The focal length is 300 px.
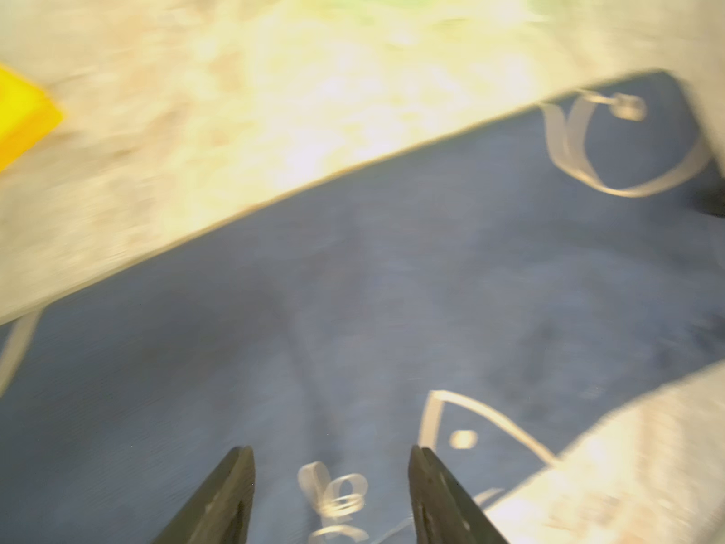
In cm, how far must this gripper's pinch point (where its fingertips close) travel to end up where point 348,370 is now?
10.9

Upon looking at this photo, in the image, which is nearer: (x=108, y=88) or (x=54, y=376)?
(x=54, y=376)

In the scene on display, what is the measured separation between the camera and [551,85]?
0.273m

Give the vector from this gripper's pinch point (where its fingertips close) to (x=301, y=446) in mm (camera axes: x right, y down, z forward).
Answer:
(-31, 52, 95)

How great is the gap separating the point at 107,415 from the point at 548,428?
0.959ft

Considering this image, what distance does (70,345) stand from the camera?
0.555 feet

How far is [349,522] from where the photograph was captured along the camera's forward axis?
0.187 metres

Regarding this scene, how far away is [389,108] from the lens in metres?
0.239

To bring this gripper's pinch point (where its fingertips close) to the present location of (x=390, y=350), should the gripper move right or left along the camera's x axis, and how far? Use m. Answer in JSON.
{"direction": "right", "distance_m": 0.026}

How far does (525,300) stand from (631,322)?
92 millimetres

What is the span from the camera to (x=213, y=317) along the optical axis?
0.189 m

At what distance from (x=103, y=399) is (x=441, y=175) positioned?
266 millimetres

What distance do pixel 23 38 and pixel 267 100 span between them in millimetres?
165

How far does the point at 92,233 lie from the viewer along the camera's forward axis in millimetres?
181

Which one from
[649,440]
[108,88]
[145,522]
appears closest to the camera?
[145,522]

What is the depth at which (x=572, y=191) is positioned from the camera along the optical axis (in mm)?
262

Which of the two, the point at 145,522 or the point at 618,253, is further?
the point at 618,253

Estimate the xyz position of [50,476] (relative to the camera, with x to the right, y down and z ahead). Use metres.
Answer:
(-0.179, 0.110, 0.157)

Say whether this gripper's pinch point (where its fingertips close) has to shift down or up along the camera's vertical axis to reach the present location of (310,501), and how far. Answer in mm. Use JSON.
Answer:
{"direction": "down", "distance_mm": 82}

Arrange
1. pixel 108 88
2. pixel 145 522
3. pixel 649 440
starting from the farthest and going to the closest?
pixel 649 440 → pixel 108 88 → pixel 145 522

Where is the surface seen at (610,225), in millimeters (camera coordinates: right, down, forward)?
(198, -35, 265)

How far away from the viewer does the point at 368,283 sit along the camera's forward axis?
0.214 meters

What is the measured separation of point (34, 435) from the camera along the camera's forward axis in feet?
0.518

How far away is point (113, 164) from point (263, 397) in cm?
17.5

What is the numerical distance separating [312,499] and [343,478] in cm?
2.2

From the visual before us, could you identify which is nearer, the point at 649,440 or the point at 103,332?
the point at 103,332

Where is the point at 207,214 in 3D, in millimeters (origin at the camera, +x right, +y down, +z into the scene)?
(-105, -36, 198)
